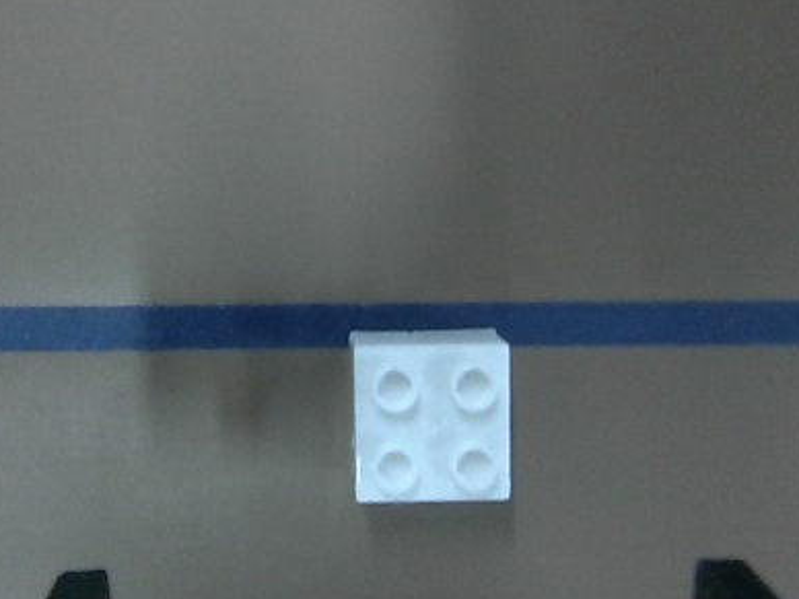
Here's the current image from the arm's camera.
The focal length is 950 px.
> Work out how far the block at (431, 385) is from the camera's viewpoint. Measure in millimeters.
192 millimeters
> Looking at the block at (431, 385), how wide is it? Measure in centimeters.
3.1 centimeters
